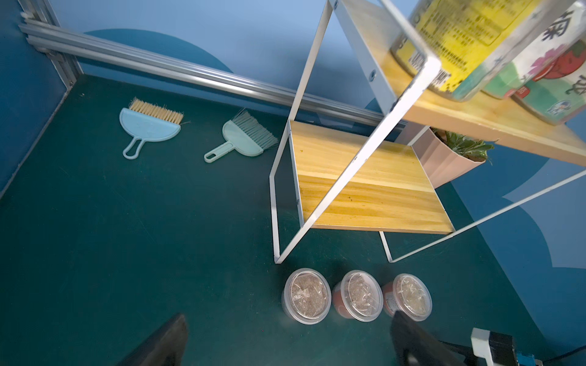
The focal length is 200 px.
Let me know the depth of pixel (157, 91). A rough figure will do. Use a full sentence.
The scene depth at pixel (157, 91) is 511 millimeters.

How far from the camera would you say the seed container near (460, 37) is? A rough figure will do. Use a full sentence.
The distance between the camera and the seed container near (460, 37) comes out to 133 millimeters.

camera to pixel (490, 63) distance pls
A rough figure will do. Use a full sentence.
Pixel (490, 63) is at a depth of 140 millimeters.

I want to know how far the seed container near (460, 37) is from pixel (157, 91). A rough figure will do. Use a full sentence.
As the crow flies, the seed container near (460, 37) to pixel (157, 91) is 600 millimeters.

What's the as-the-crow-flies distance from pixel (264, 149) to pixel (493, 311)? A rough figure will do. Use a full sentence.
The estimated distance from pixel (493, 311) to pixel (264, 149) is 677 millimeters.

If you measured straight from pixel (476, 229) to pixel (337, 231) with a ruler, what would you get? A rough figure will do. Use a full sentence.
From pixel (476, 229) to pixel (337, 231) it is 501 millimeters.

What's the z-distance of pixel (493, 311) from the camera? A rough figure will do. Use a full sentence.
Relative to the camera, pixel (493, 311) sits at a depth of 500 millimeters.

